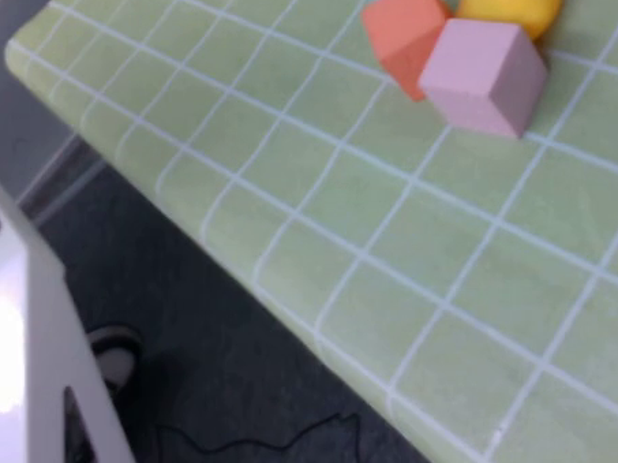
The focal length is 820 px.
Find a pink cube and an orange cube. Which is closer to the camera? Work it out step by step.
Pink cube: pixel (483, 78), depth ≈ 32.9 cm
Orange cube: pixel (404, 22), depth ≈ 37.1 cm
Comparison: 32.9 < 37.1
Closer: pink cube
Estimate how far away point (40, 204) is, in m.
1.687
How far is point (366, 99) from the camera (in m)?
0.405
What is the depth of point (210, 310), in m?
1.387
